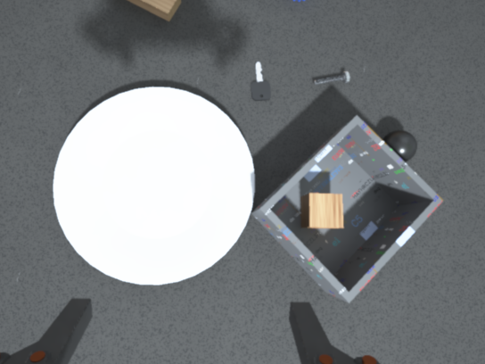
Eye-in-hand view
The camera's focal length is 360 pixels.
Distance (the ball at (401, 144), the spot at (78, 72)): 40 centimeters.
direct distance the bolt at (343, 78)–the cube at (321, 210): 18 centimeters.
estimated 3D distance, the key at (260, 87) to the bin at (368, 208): 20 centimeters.
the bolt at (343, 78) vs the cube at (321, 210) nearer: The cube.
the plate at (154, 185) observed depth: 41 centimeters.
